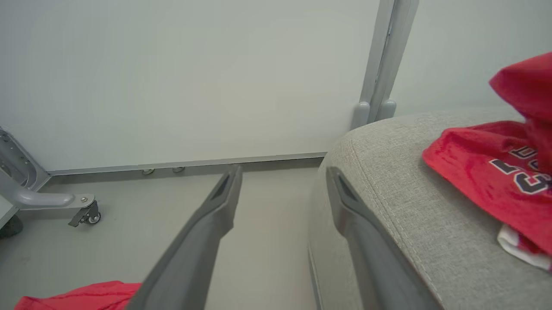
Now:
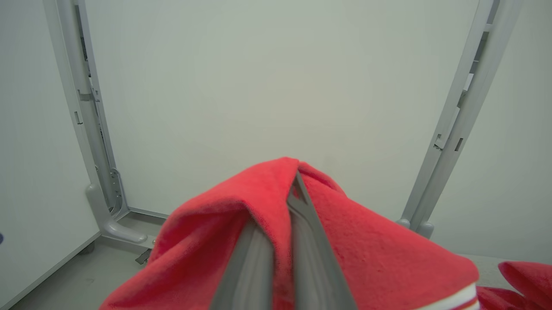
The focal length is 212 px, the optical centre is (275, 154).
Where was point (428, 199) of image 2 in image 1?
[387, 71]
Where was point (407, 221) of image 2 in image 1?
[366, 104]
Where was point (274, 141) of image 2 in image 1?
[181, 31]
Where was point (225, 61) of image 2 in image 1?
out of view
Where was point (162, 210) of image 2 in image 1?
[87, 164]
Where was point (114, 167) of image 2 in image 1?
[0, 128]
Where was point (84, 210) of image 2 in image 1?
out of view
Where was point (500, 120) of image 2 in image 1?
out of view
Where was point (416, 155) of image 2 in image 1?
[368, 12]
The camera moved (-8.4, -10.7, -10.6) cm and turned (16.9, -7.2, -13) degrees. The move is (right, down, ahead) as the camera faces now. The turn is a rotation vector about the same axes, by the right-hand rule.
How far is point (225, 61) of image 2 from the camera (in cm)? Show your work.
Same point in image 1: out of view, so can't triangulate
Depth by eye ~ 54.2 cm
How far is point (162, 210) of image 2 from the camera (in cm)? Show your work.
Same point in image 1: (87, 164)
Lens distortion: too large to triangulate
Depth by eye ~ 77.7 cm
